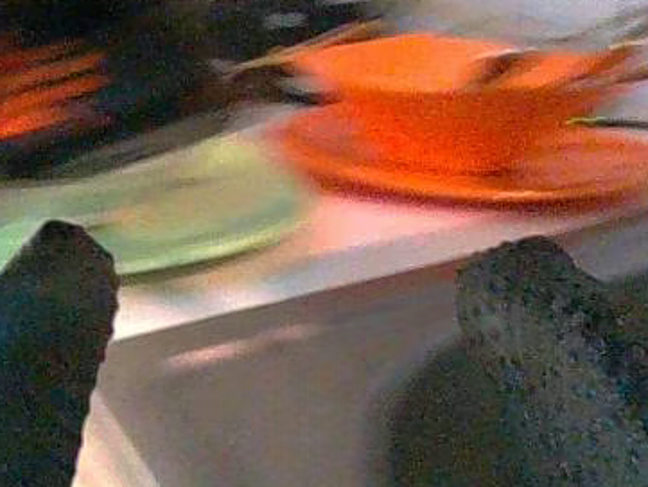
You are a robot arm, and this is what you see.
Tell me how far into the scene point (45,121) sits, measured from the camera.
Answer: 6.1 cm
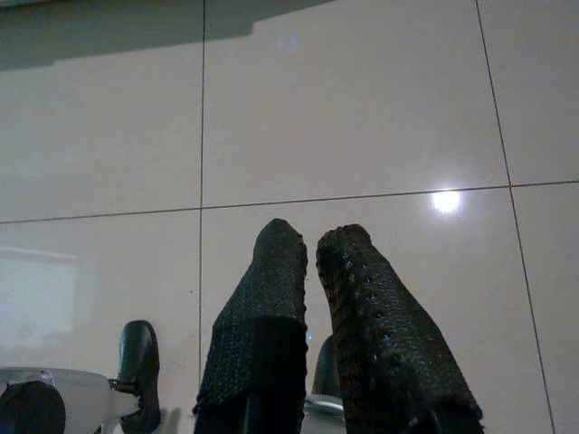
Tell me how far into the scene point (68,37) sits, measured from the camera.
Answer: 90.3 cm
